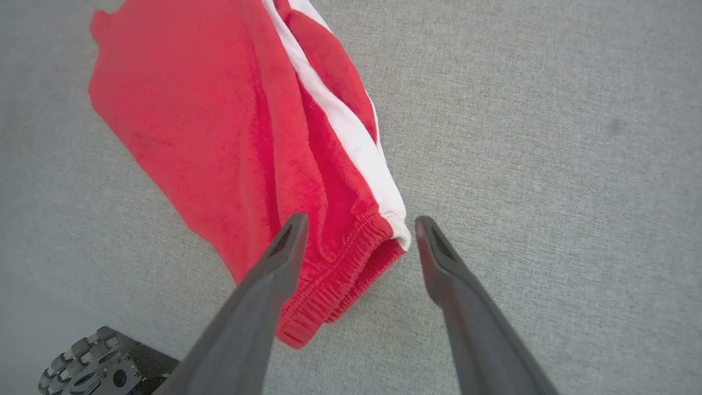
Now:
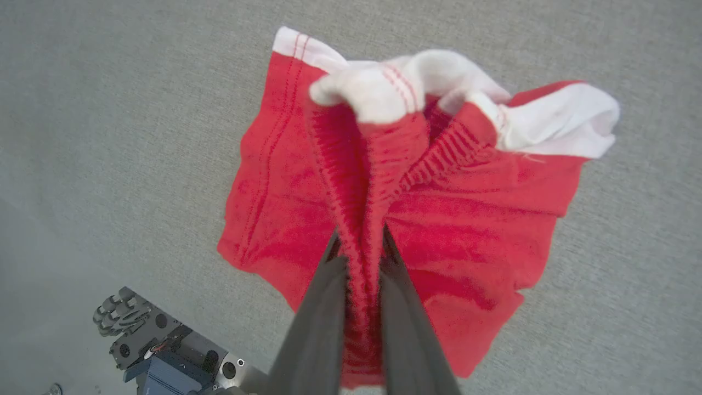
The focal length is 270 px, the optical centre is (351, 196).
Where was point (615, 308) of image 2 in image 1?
[565, 214]
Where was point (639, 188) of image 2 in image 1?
[554, 109]
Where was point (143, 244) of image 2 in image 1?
[100, 243]
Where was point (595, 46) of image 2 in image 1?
[492, 14]
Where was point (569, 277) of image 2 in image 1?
[517, 192]
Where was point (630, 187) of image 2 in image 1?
[546, 110]
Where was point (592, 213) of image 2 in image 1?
[521, 134]
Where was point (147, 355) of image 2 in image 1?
out of view
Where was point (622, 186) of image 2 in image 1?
[539, 109]
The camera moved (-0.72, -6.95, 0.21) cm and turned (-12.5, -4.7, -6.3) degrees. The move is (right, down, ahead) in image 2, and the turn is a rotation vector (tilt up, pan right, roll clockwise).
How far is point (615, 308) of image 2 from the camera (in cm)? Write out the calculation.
In image 1: (565, 214)
Lens distortion: too large to triangulate
Estimated depth: about 14.3 cm
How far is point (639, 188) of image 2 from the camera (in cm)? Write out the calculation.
In image 1: (554, 109)
Lens distortion: too large to triangulate
Estimated depth: about 14.0 cm
